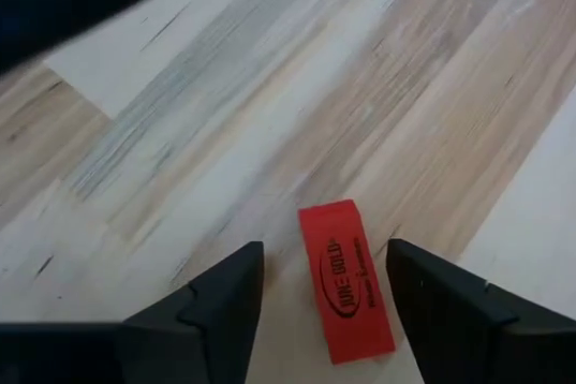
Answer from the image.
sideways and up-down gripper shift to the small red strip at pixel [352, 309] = right 0.3 in; down 0.6 in
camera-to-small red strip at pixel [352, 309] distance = 4.3 in
